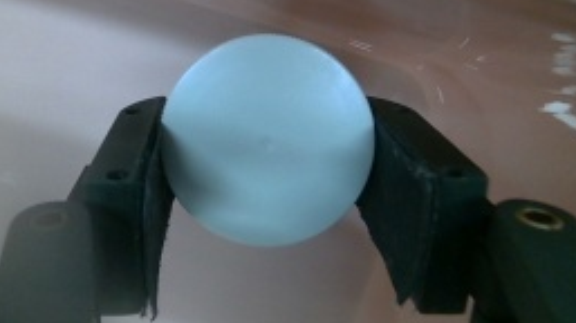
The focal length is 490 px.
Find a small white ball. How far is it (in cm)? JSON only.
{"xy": [267, 113], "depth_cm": 8.9}
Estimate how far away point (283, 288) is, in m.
0.191
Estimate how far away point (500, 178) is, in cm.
18.1
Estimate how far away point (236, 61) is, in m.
0.090
